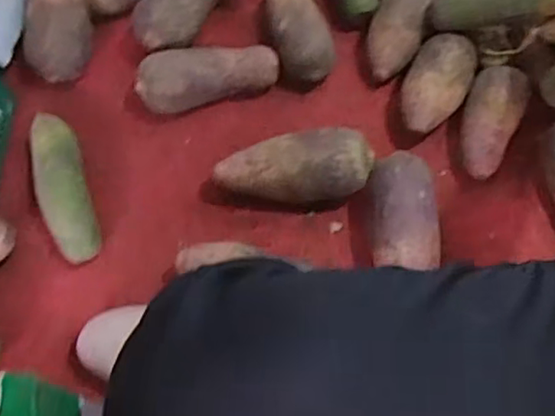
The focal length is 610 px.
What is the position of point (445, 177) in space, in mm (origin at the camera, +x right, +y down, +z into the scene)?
(200, -37, 716)

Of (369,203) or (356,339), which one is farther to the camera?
(369,203)

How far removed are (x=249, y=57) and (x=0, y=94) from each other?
0.281 metres

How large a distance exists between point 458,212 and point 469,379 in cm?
50.1

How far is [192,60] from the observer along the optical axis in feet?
2.324

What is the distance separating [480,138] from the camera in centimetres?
68.4

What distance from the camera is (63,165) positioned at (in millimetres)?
671

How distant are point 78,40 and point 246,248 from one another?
0.336 m

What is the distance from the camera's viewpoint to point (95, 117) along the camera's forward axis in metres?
0.733

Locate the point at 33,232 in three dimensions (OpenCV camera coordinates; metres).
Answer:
(-0.265, 0.027, 0.670)

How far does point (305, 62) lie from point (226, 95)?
0.347ft

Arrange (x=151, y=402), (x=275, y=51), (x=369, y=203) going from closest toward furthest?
(x=151, y=402)
(x=369, y=203)
(x=275, y=51)

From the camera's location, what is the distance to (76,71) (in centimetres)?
74.3

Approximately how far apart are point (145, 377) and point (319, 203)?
1.555ft

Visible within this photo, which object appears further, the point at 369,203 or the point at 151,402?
the point at 369,203

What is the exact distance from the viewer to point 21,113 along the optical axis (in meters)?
0.737

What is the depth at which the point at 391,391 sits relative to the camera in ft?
0.726

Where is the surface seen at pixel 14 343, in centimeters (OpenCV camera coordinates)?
(-25.5, 13.2, 60.2)

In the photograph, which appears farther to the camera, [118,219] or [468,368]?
[118,219]

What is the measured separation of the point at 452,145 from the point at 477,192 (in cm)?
7.4

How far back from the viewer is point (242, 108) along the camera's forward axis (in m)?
0.742

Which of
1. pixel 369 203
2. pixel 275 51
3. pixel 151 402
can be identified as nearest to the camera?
pixel 151 402

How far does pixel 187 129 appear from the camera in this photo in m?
0.734
